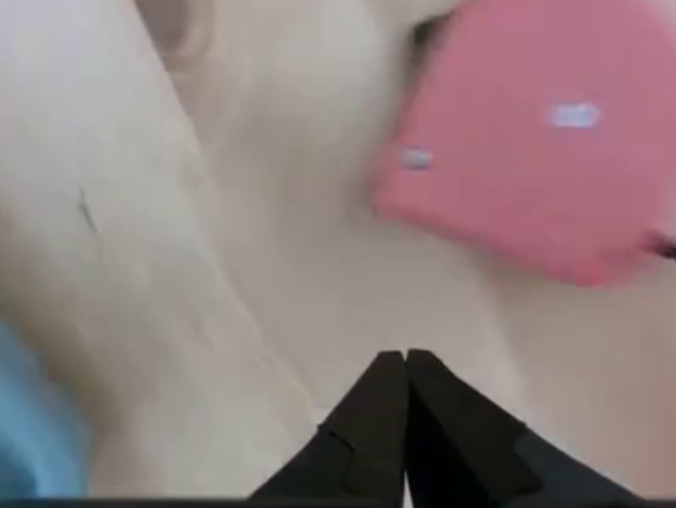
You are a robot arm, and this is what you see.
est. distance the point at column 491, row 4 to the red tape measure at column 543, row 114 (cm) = 2.3
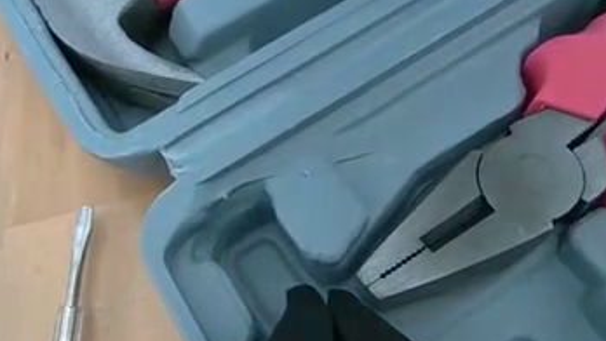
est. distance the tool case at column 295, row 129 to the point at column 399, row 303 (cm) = 4.0
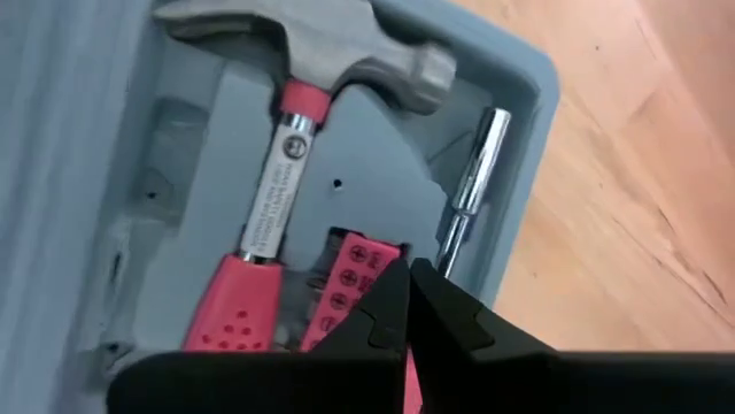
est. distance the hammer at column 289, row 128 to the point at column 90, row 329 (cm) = 7.3
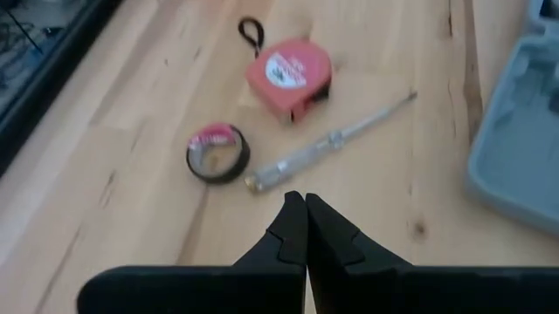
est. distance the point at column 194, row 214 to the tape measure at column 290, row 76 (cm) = 11.9
